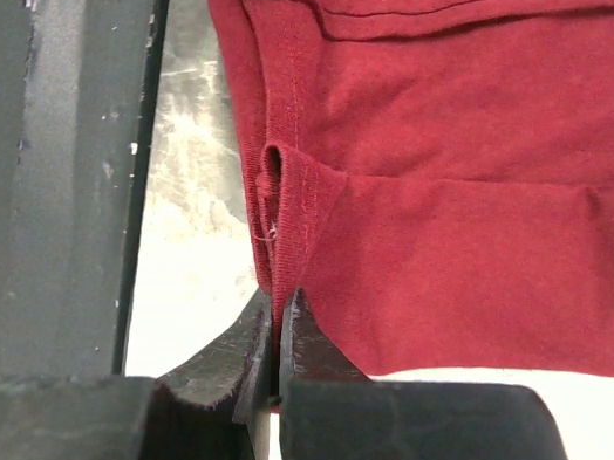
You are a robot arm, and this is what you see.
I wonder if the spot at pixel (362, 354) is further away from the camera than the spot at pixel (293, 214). yep
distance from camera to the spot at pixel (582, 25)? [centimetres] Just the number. 19.5
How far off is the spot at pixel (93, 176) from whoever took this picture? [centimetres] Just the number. 22.9
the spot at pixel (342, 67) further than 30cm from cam nope
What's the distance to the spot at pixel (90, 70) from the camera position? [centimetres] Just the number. 22.7
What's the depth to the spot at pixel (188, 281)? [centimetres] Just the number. 22.6
